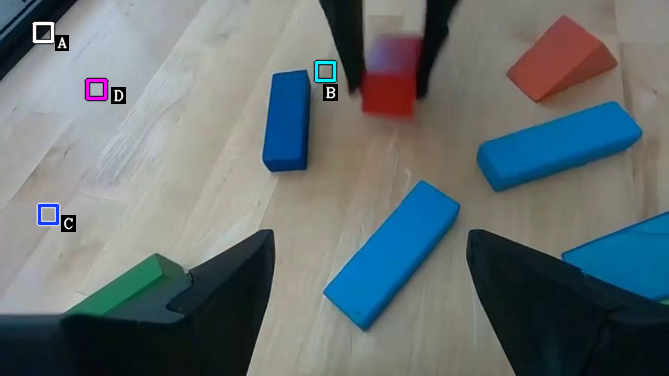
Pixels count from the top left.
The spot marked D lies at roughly 279 mm from the camera.
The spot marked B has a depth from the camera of 246 mm.
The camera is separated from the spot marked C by 224 mm.
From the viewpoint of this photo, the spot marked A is 334 mm away.
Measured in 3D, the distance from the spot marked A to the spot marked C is 229 mm.
